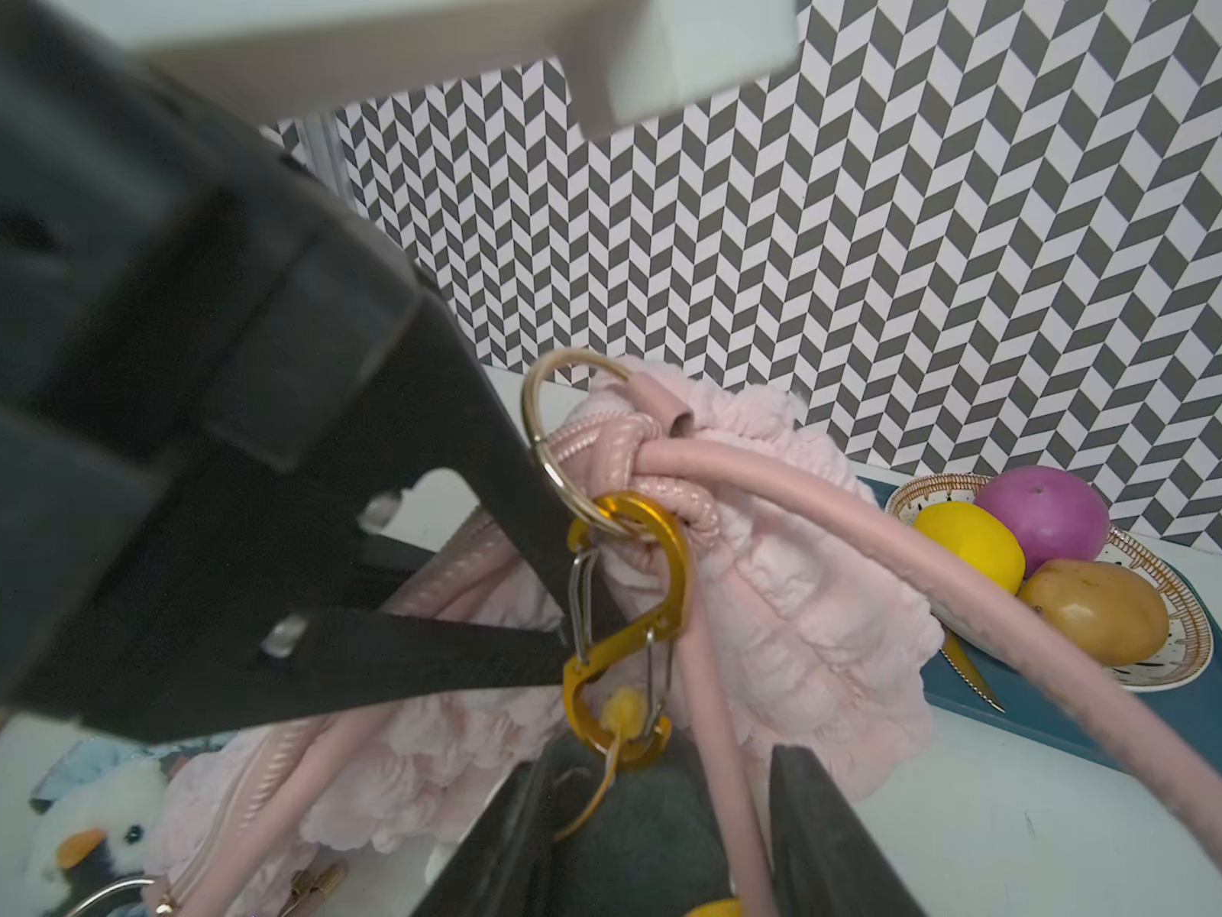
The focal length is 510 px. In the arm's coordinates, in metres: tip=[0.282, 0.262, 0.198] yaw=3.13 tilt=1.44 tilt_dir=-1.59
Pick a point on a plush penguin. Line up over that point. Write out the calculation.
Plush penguin: at (87, 851)
Going straight down, the gripper lands: below the image
Offset right in the image ≈ -0.229 m
Offset up in the image ≈ 0.047 m
Image right, in the arm's axes = (cos(yaw), sin(yaw)) = (cos(3.13), sin(3.13)) = (-1.000, 0.012)
Image up, in the arm's axes = (-sin(yaw), cos(yaw)) = (-0.012, -1.000)
Move = offset right × image right + offset up × image up = -0.229 × (-1.000, 0.012) + 0.047 × (-0.012, -1.000) = (0.228, -0.050) m
Goal = tip + move = (0.282, 0.262) + (0.228, -0.050) = (0.510, 0.212) m
Length of the move = √(0.228² + (-0.050)²) = 0.233 m
Already lined up (within 0.02 m)? 0.233 ≥ 0.02, so no
